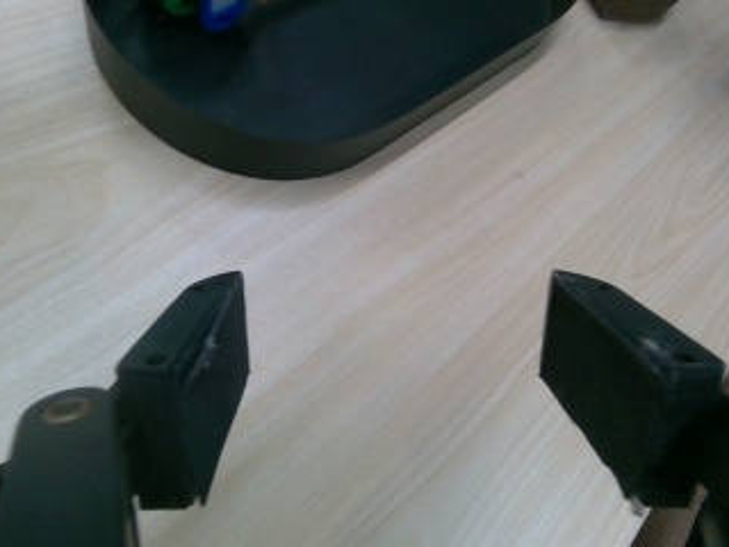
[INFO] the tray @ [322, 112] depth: 23.1 cm.
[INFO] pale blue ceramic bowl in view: No.
